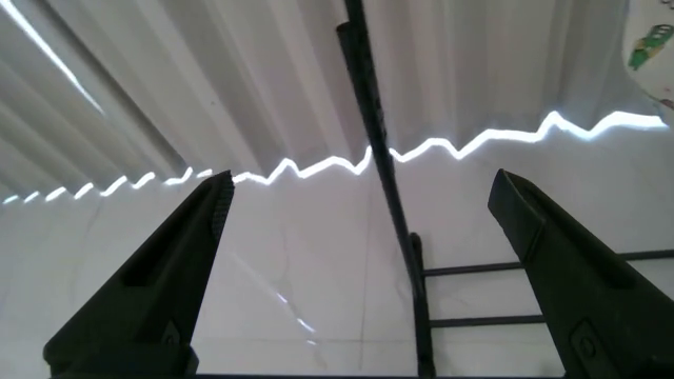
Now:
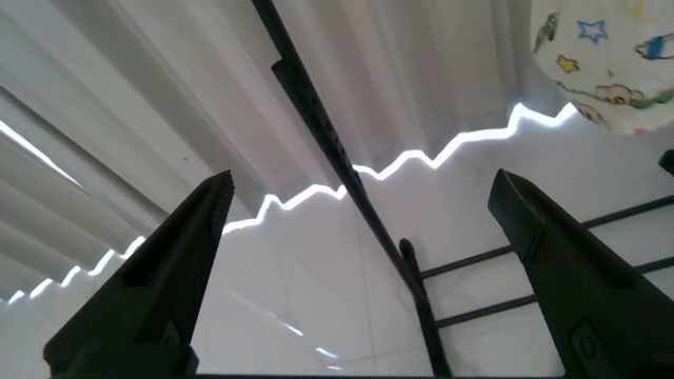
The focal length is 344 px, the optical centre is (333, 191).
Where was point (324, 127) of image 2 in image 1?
[374, 104]
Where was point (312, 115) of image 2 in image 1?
[365, 88]
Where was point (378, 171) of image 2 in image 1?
[402, 153]
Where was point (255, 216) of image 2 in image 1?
[267, 176]
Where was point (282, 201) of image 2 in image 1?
[299, 168]
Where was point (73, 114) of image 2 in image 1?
[105, 34]
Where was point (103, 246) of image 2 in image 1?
[116, 171]
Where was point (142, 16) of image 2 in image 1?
out of view
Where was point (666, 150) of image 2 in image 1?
out of view
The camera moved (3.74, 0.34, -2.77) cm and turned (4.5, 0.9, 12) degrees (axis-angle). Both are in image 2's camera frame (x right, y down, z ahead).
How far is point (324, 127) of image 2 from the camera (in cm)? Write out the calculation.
Same point in image 1: (374, 104)
Lens distortion: small
Without the rotation = (374, 104) rotated by (-4.5, -0.9, -12) degrees = (352, 126)
Shift in x = 352 - 324 = 28 px
Pixels from centre = 352 - 333 = 19 px
Depth = (focal length * move right - pixels from centre * move ahead) / shift = (344 * 3.74 - 19 * (-2.77)) / 28 = (1286.56 - (-52.63)) / 28 = 1339.19 / 28 = 47.8 cm
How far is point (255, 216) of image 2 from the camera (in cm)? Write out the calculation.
Same point in image 1: (267, 176)
Lens distortion: small
Without the rotation = (267, 176) rotated by (-4.5, -0.9, -12) degrees = (262, 218)
Shift in x = 262 - 255 = 7 px, too small to triangulate
Estimated depth ≈ 132.1 cm
